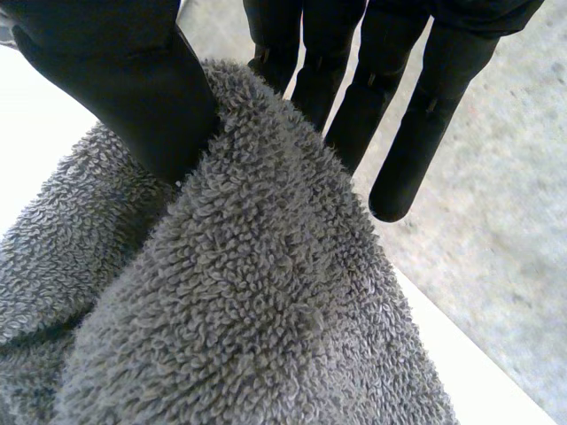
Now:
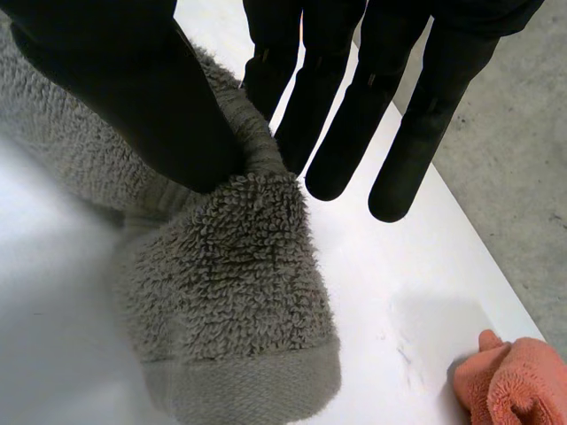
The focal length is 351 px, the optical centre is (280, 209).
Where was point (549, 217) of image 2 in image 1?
[512, 298]
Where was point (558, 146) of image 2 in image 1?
[496, 235]
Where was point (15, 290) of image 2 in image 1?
out of view
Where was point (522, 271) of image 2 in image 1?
[508, 355]
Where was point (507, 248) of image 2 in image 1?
[486, 335]
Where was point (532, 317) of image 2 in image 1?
[535, 402]
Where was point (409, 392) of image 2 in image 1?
out of view
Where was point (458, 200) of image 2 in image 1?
[428, 297]
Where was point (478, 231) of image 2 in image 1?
[456, 323]
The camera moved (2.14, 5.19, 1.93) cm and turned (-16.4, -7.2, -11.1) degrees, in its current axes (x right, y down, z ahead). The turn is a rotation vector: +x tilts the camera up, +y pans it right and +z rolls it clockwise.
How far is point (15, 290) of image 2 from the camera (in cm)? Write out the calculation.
In image 1: out of view, so can't triangulate
Depth by eye ≈ 14.1 cm
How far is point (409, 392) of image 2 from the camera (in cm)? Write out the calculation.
In image 1: out of view, so can't triangulate
Depth by eye ≈ 26.9 cm
